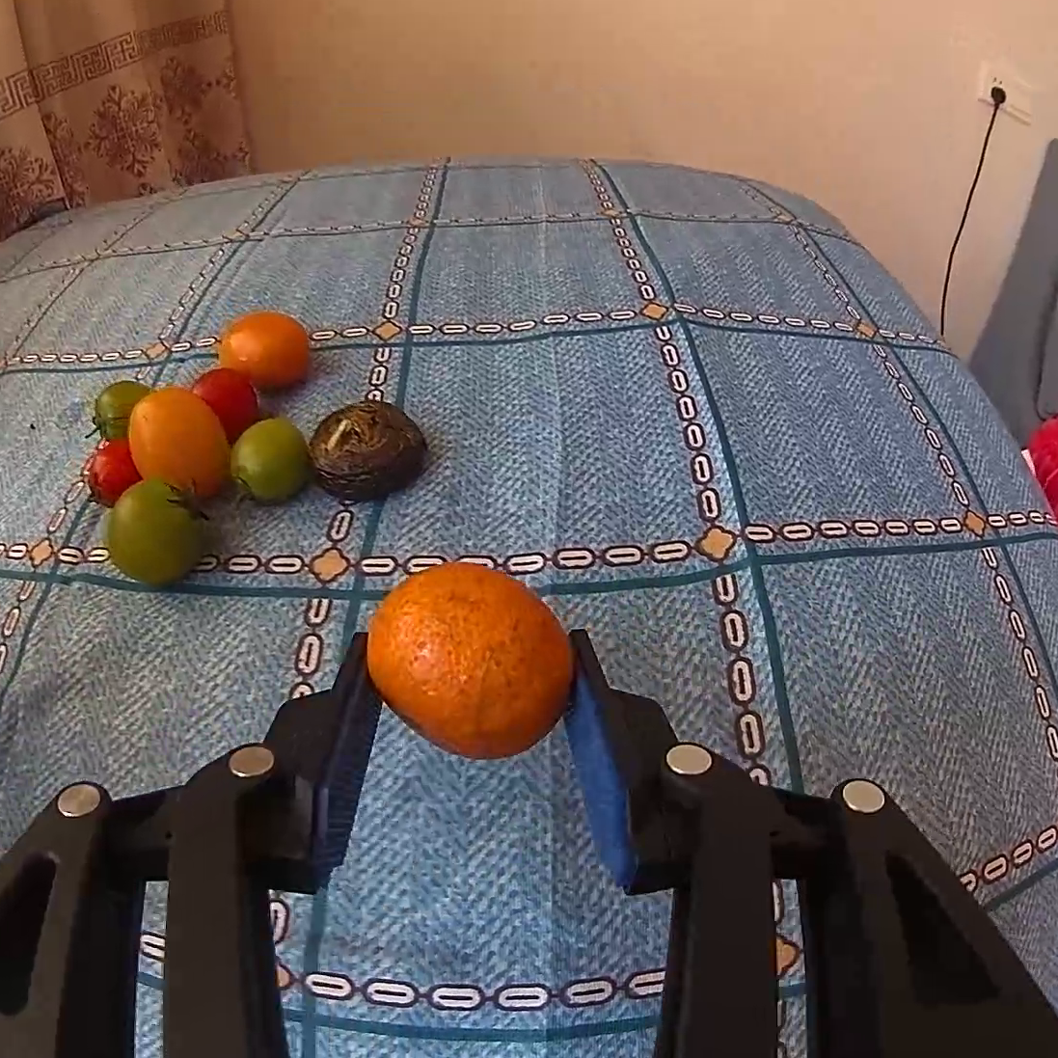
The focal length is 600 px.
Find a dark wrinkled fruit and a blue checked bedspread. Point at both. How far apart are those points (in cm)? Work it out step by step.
Dark wrinkled fruit: pixel (366, 449), depth ≈ 19.5 cm
Blue checked bedspread: pixel (676, 397), depth ≈ 22.9 cm
Gap across the image ≈ 12.1 cm
Depth gap = 22.9 - 19.5 = 3.4 cm
Straight-line distance = √(gap across the image² + depth gap²) = √(12.1² + 3.4²) = 12.6 cm
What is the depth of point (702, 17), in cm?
70.7
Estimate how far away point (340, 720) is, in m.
0.09
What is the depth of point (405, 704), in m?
0.10
